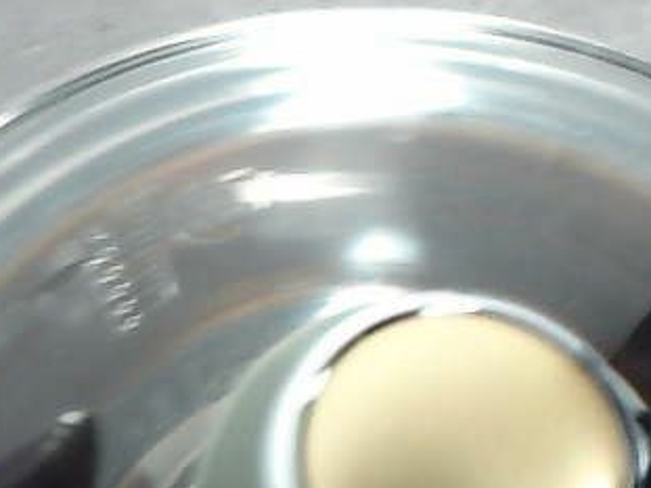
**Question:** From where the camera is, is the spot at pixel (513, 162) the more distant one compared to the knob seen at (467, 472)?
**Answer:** yep

